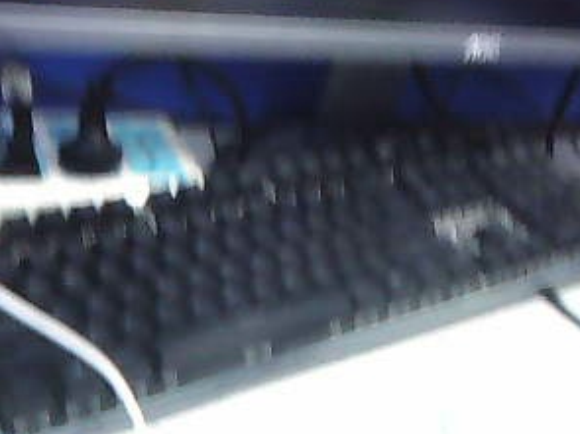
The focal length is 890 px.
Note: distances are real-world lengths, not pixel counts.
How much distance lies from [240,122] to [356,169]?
4.06 inches

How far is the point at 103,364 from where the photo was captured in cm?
37.7

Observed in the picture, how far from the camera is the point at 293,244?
498 millimetres

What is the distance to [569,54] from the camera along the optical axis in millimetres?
571

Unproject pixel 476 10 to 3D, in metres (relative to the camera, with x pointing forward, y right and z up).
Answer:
(0.526, 0.106, 0.118)

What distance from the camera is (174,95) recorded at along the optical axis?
2.079 feet

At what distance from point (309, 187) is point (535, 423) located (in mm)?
186

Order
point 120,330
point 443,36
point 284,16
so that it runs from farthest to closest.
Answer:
1. point 443,36
2. point 284,16
3. point 120,330

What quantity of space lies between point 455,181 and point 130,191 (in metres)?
0.213

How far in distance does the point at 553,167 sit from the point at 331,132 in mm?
156

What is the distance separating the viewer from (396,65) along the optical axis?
0.625 meters

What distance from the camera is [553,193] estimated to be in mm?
611

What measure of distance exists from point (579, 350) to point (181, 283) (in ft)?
0.825

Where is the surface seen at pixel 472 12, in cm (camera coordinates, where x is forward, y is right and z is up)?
(52.6, 10.4, 11.7)

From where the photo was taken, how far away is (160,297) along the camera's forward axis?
0.441 metres

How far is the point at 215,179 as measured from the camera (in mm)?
522

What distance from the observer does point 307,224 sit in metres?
0.515

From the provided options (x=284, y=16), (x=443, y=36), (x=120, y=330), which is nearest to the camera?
(x=120, y=330)

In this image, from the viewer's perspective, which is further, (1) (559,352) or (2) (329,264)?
(1) (559,352)

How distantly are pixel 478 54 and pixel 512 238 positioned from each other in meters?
0.115

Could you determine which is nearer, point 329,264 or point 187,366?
point 187,366

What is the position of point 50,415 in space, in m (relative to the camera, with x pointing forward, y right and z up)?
(0.378, -0.104, -0.086)

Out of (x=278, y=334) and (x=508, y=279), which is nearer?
(x=278, y=334)
